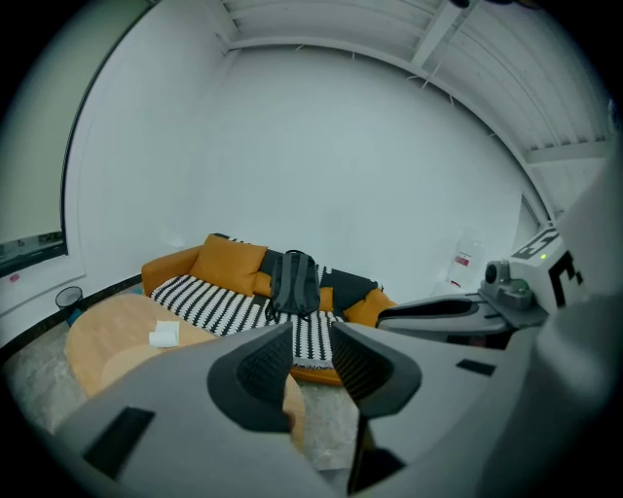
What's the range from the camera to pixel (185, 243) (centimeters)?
127.8cm, roughly.
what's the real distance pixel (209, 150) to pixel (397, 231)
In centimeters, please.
Straight line: 185.7cm.
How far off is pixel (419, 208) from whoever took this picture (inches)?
Estimated at 41.2in.
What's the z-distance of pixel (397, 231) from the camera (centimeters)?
110.3cm, roughly.
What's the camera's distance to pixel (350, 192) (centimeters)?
Around 107.6cm.
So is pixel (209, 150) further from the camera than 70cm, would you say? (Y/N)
Y
